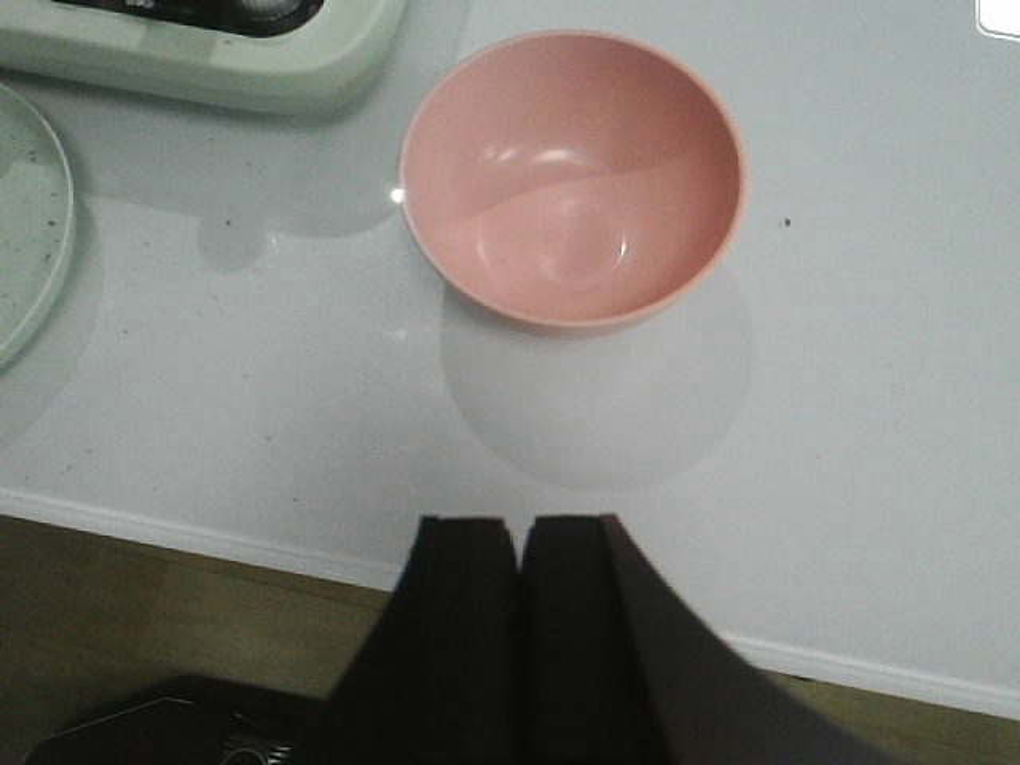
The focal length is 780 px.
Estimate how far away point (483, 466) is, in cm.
32.4
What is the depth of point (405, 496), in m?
0.321
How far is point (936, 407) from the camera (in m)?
0.329
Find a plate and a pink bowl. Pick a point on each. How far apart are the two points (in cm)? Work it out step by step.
Plate: pixel (37, 192), depth ≈ 36.7 cm
Pink bowl: pixel (571, 174), depth ≈ 34.6 cm
Gap across the image ≈ 24.6 cm
Depth gap = 36.7 - 34.6 = 2.1 cm
Straight-line distance = sqrt(gap across the image^2 + depth gap^2) = sqrt(24.6^2 + 2.1^2) = 24.7 cm
